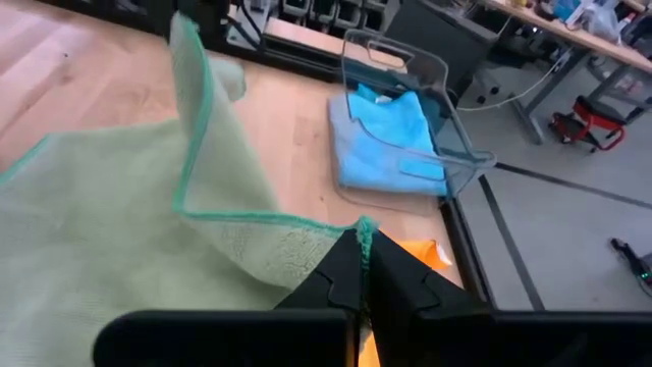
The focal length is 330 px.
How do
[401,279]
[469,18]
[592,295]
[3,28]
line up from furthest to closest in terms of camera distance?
1. [469,18]
2. [592,295]
3. [3,28]
4. [401,279]

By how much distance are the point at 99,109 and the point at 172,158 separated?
124mm

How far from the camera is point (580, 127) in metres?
2.713

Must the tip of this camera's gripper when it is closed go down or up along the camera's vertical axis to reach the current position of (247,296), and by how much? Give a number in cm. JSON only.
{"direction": "down", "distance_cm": 6.6}

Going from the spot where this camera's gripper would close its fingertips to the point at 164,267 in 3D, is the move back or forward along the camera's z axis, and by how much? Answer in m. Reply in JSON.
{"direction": "forward", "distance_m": 0.151}

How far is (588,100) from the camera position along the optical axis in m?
2.719

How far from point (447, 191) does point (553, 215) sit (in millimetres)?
2034

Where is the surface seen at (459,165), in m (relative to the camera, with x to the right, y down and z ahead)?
(0.154, -0.023, 0.384)

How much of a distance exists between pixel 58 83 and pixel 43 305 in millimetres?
278

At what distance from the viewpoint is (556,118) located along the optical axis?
9.202 feet

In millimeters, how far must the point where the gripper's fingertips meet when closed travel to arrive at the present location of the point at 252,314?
77

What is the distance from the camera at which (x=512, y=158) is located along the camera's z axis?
2.325 metres

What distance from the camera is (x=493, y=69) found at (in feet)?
9.272

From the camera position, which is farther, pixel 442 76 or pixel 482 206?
pixel 482 206

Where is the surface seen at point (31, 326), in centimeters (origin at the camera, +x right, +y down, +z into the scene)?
(-19.3, 9.2, 21.2)

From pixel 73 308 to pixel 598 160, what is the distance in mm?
3561

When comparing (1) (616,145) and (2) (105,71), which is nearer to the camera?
(2) (105,71)

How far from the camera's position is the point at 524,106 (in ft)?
9.203

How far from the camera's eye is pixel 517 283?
5.138 ft

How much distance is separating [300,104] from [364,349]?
35.1cm

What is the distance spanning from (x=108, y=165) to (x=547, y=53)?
3623 mm

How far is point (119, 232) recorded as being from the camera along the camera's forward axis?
271 mm

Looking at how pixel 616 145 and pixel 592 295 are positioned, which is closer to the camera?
pixel 592 295

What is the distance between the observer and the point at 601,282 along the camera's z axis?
5.764ft

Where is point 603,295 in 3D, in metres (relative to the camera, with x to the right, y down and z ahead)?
(1.438, 0.573, 1.703)

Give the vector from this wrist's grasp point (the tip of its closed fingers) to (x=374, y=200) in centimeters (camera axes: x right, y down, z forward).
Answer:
(4.8, 0.0, 30.7)

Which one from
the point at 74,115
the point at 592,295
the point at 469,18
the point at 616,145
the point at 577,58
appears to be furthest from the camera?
the point at 616,145
